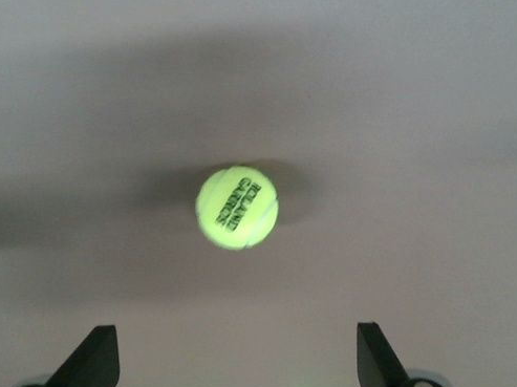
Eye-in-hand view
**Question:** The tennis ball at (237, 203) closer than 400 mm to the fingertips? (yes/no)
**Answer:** yes

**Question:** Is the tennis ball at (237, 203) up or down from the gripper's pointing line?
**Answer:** up

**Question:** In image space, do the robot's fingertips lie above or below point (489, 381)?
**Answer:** above

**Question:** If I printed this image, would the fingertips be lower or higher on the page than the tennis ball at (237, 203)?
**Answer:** lower

